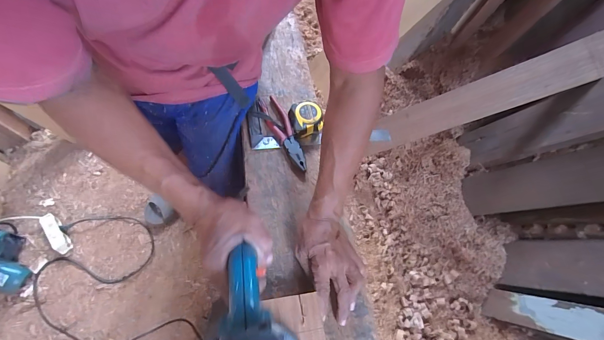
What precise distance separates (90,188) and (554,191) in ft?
4.831

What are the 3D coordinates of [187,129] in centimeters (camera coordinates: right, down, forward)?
(-24.9, -8.8, 65.1)

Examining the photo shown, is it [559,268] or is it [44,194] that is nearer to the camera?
[559,268]

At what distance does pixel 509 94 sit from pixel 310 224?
575mm

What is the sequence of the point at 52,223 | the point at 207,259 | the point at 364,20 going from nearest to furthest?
the point at 364,20 < the point at 207,259 < the point at 52,223

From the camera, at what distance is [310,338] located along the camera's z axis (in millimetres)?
420

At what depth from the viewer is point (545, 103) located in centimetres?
68.3

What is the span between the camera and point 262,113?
0.625m

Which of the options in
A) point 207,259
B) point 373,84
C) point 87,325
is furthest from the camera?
point 87,325

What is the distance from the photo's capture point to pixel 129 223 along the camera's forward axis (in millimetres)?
1112

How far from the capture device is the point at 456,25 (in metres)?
0.932

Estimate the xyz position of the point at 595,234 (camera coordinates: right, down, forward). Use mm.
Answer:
(618, 135, 633)

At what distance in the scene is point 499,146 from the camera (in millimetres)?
773

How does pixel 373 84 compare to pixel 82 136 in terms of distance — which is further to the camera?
pixel 373 84

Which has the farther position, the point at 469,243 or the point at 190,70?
the point at 469,243

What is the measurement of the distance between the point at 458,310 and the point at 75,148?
1526 mm

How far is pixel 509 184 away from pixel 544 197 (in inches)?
3.61

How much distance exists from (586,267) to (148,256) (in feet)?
3.989

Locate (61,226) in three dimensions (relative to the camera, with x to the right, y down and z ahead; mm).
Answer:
(-843, 198, 1054)

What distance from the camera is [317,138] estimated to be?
24.73 inches

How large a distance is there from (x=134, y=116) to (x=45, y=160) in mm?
1184

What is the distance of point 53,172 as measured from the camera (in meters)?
1.183

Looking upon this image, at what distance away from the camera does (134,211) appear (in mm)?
1140
